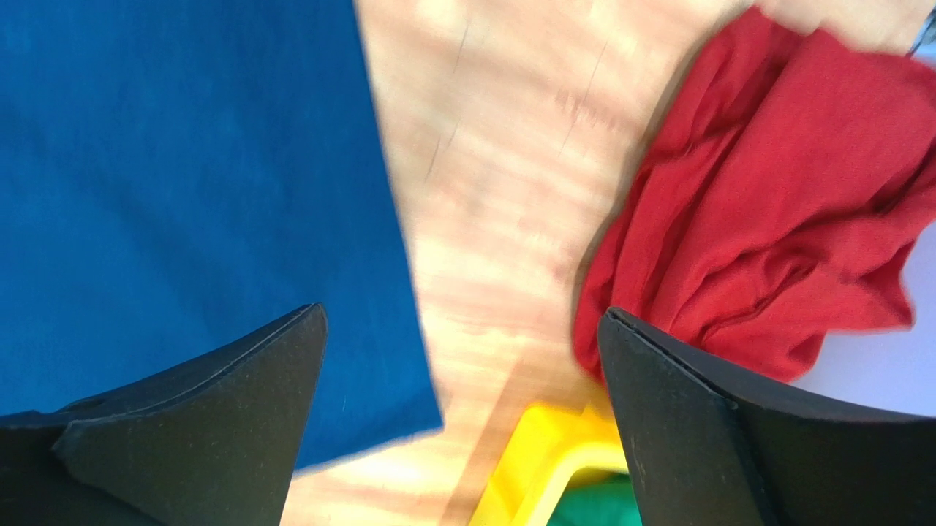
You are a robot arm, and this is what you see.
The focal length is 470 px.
With 12 o'clock as straight ahead, which is closer to the direction of the lighter blue cloth located at (199, 216) for a viewer at the camera looking where it looks: 3 o'clock or 9 o'clock?
Options: 9 o'clock | 3 o'clock
9 o'clock
After a vertical flip of this frame, where would the lighter blue cloth located at (199, 216) appear: left or right?
Options: right | left
left
